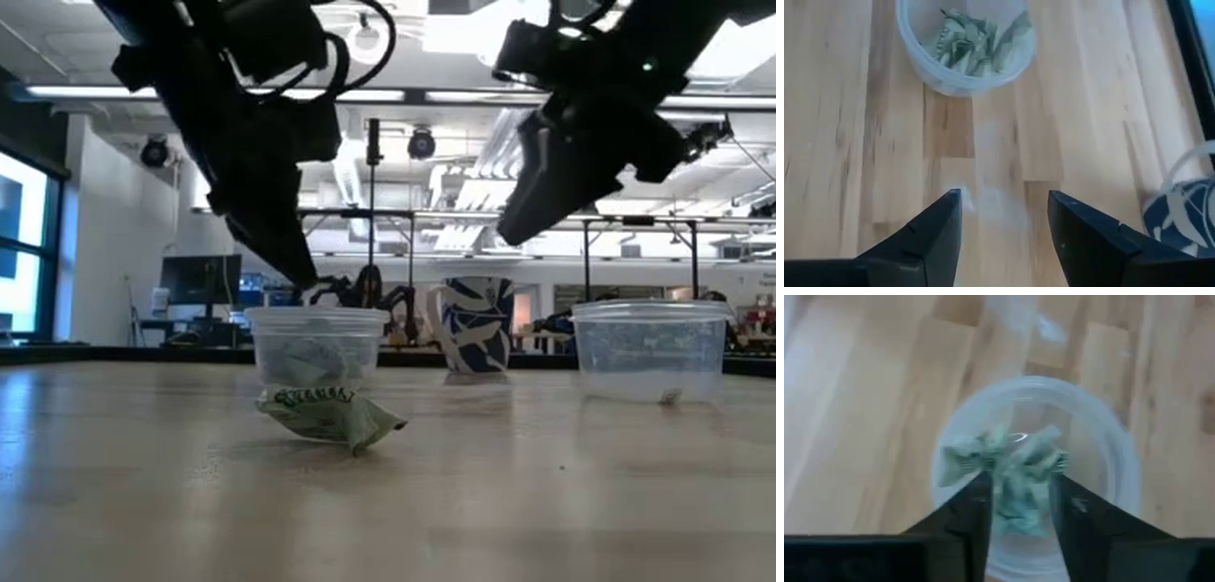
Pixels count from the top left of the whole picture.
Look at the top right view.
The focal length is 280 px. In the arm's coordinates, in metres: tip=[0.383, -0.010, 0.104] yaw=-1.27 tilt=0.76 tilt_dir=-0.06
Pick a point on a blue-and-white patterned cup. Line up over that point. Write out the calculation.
Blue-and-white patterned cup: pixel (1203, 207)
Going straight down, the gripper lands at: (948, 224)
Gap right in the image ~ 0.197 m
Gap up in the image ~ 0.013 m
Image right, in the arm's axes = (cos(yaw), sin(yaw)) = (cos(-1.27), sin(-1.27)) = (0.296, -0.955)
Image up, in the arm's axes = (-sin(yaw), cos(yaw)) = (0.955, 0.296)
Move = gap right * image right + gap up * image up = 0.197 * (0.296, -0.955) + 0.013 * (0.955, 0.296) = (0.071, -0.184) m
Goal = tip + move = (0.383, -0.010) + (0.071, -0.184) = (0.454, -0.194) m
Length of the move = sqrt(0.071**2 + (-0.184)**2) = 0.197 m
Lined up before the move (within 0.02 m)? 0.197 >= 0.02, so no
